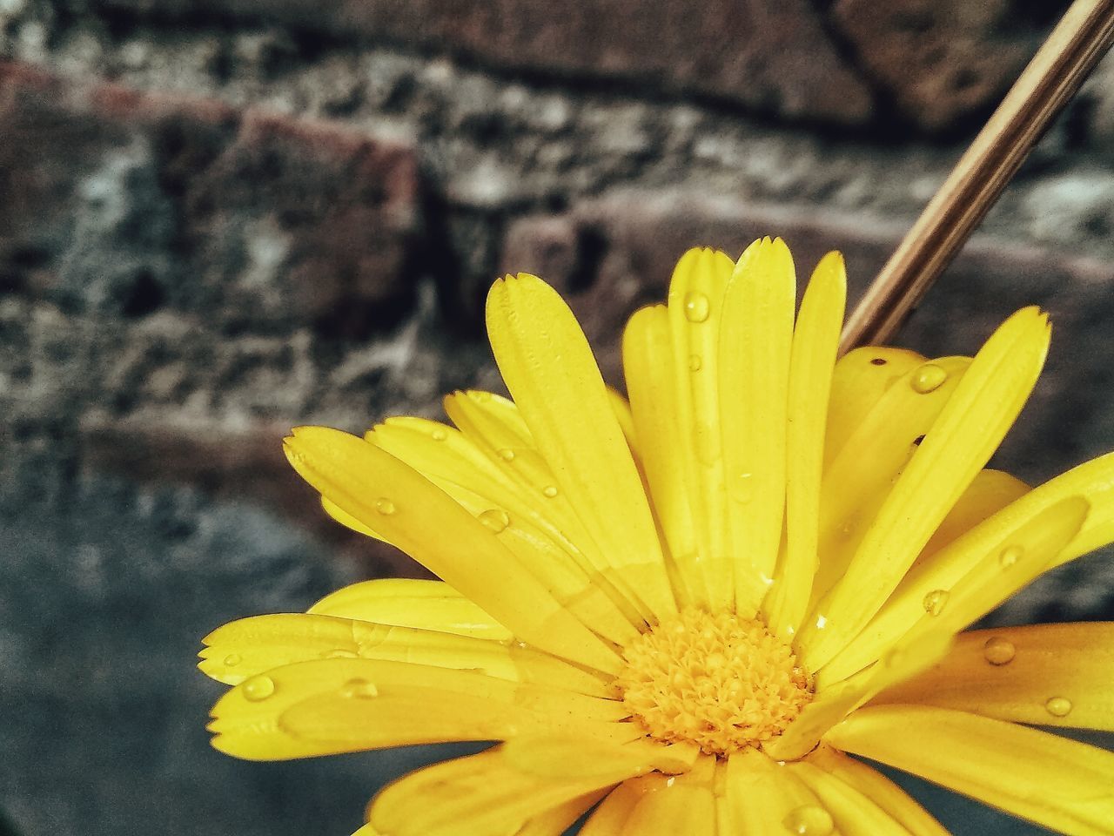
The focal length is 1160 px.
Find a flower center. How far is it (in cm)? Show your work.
Pixel: (712, 681)
Opposite edges: (620, 672), (810, 692)
Apparent size = sqrt((810 - 620)**2 + (692 - 672)**2) = 191 px
Actual size ~ 1.3 cm
Distance = focal length * actual size / apparent size = 1160 * 1.3 / 191 = 7.9 cm
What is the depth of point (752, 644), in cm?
8.2
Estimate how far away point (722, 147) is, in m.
0.101
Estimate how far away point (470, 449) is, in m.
0.081
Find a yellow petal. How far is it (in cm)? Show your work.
Pixel: (392, 709)
Opposite edges: (215, 712), (623, 709)
Apparent size = sqrt((623 - 215)**2 + (712 - 709)**2) = 408 px
Actual size ~ 2.3 cm
Distance = focal length * actual size / apparent size = 1160 * 2.3 / 408 = 6.5 cm
